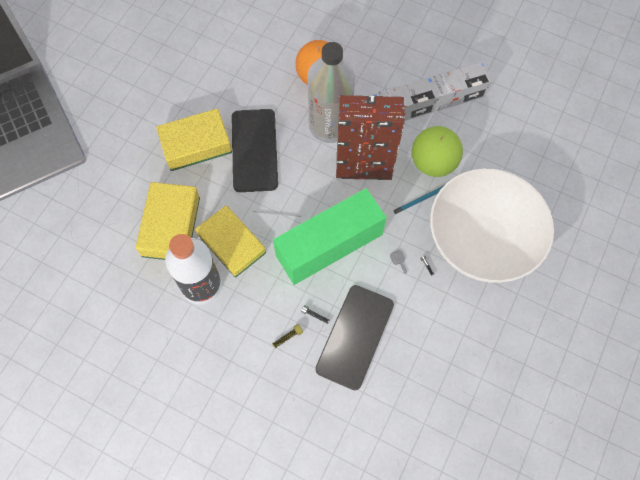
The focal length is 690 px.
Query: What's the depth to the phone @ (354, 337)?
A) 0.612 m
B) 2.633 m
C) 0.995 m
D) 1.619 m
Result: C)
Query: How far back from the lens is the sponge @ (166, 217)?
A) 1.031 m
B) 0.532 m
C) 1.998 m
D) 0.275 m
Result: A)
Query: What's the as-the-crow-flies distance from the phone @ (354, 337) to the sponge @ (166, 217)?
A) 0.330 m
B) 0.521 m
Result: A)
Query: What's the depth of the point at (265, 40) in this frame?
A) 0.582 m
B) 1.194 m
Result: B)
Query: What's the distance to the block @ (329, 236) from the camera position?
A) 2.108 m
B) 0.987 m
Result: B)
Query: depth from camera for the point at (153, 261)
A) 0.480 m
B) 1.046 m
Result: B)
Query: Depth of the point at (495, 246) from the viewer?
A) 4.971 m
B) 10.806 m
C) 1.052 m
D) 2.287 m
Result: C)
Query: What is the distance between the camera and the point at (18, 140)?
A) 0.129 m
B) 0.264 m
C) 1.107 m
D) 0.541 m
Result: C)
